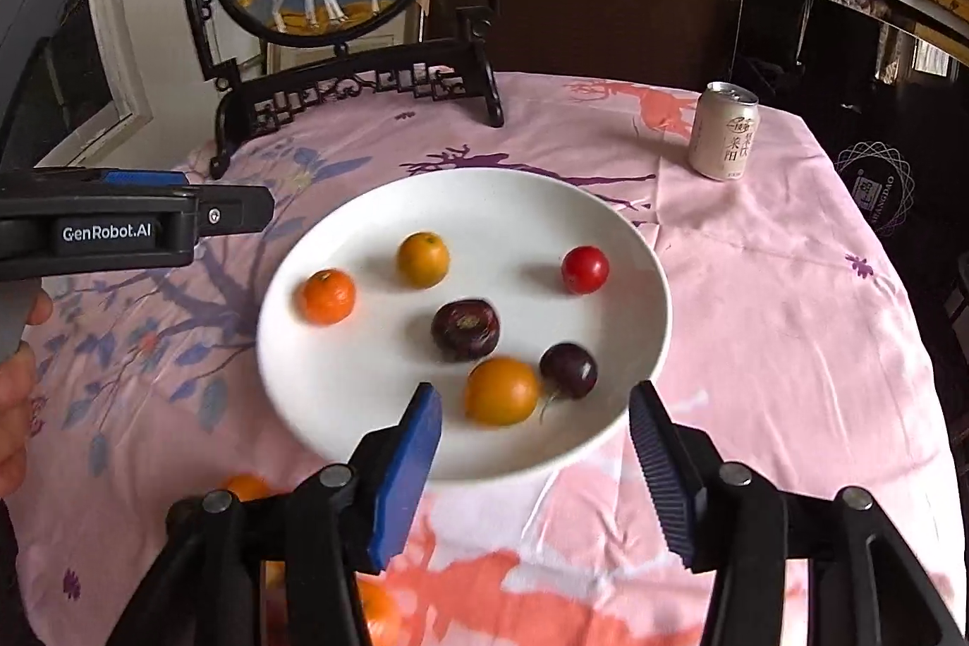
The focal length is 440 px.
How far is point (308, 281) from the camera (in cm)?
25.6
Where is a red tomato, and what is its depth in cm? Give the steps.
Location: (584, 265)
Edges: (561, 270), (608, 270)
Size in pixels = 608 - 561 = 47 px
Physical size: about 3.0 cm
Distance = focal length * physical size / size in pixels = 440 * 3.0 / 47 = 28.1 cm
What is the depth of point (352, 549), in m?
0.06
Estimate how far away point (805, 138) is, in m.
0.49
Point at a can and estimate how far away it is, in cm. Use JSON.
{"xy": [726, 122], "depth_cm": 36.2}
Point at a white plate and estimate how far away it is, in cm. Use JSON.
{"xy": [345, 380], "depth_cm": 23.7}
